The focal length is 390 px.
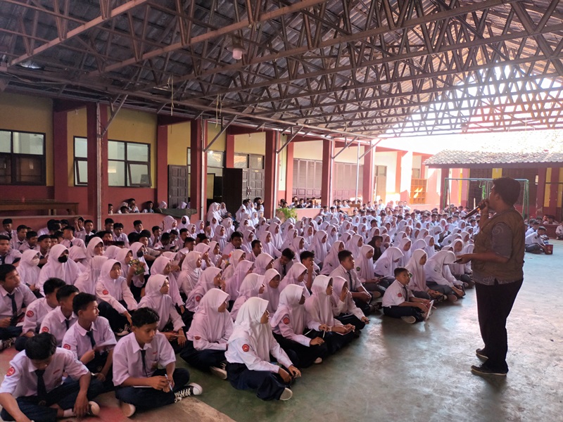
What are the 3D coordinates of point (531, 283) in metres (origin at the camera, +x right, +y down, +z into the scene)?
(5.44, 1.57, 8.57)

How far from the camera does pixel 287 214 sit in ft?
51.1

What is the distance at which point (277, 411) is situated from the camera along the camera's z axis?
3443mm

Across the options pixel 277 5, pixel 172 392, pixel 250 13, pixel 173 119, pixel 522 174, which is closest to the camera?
pixel 172 392

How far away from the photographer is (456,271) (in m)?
8.16

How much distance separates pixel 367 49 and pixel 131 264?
9176mm

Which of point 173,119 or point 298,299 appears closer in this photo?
point 298,299

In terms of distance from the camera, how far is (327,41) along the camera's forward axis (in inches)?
246

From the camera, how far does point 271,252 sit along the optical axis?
9.20m

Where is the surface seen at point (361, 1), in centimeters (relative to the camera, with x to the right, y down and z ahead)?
(183, -479, 902)

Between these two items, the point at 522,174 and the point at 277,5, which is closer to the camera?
the point at 277,5

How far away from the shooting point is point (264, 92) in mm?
12688

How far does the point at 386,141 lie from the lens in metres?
23.6

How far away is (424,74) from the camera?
27.9 ft

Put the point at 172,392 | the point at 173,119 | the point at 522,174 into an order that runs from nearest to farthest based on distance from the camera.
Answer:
the point at 172,392, the point at 173,119, the point at 522,174

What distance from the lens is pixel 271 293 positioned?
5.28 meters

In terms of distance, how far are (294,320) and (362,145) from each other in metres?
18.6

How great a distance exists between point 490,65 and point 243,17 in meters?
5.15

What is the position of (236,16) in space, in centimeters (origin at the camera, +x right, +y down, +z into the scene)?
(-67, -294, 595)

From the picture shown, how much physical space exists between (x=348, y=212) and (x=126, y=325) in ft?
50.7

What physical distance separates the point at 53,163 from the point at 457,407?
1212 centimetres

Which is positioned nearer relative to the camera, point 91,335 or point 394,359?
point 91,335

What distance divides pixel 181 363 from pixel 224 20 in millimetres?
7167
